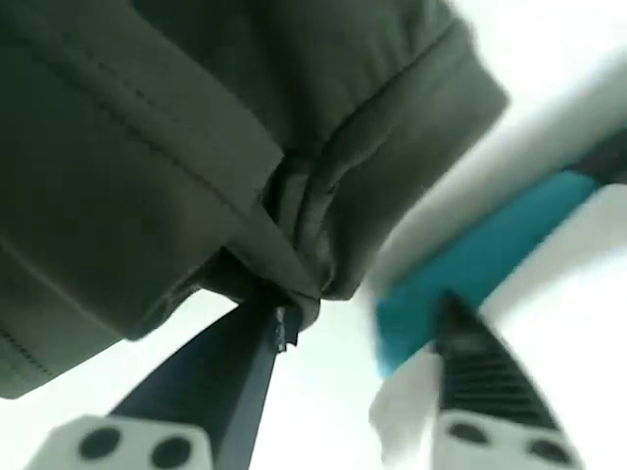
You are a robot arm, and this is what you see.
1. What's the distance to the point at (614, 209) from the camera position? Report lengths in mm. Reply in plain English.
The point at (614, 209) is at a depth of 115 mm.
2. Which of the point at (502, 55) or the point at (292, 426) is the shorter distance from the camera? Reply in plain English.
In the depth comparison of the point at (502, 55) and the point at (292, 426), the closer one is the point at (502, 55).
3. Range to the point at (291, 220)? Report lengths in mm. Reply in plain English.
Looking through the camera, the point at (291, 220) is about 132 mm away.
